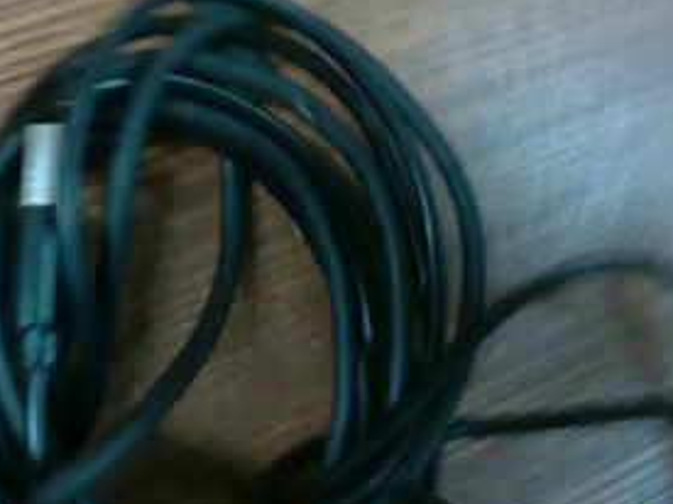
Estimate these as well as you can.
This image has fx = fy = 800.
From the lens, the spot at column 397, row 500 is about 3.7 inches away.
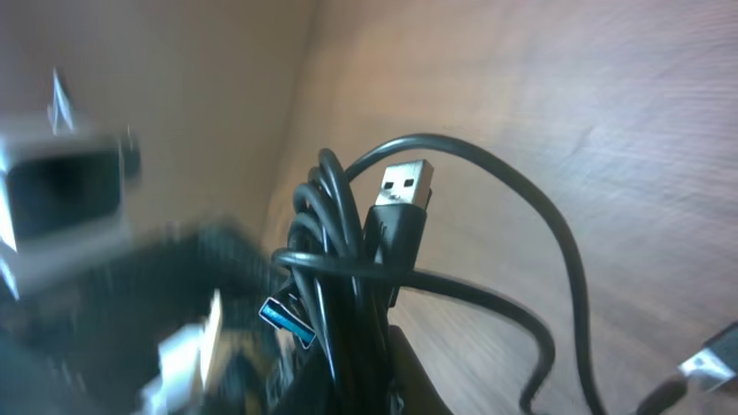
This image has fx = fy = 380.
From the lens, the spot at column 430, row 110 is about 13.8 inches away.
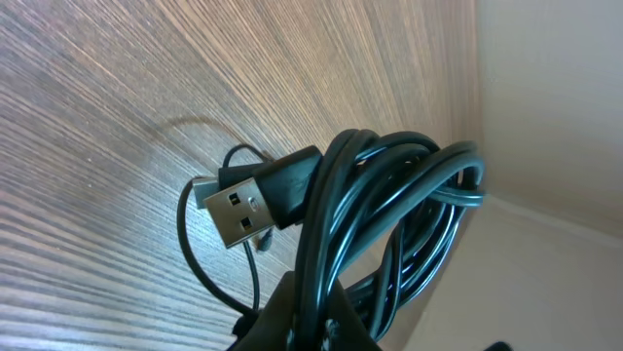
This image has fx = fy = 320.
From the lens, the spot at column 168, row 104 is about 7.7 inches away.
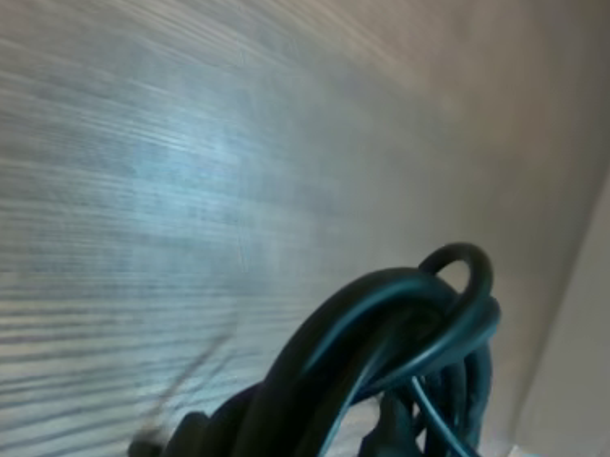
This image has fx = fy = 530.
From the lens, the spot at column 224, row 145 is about 8.6 inches away.
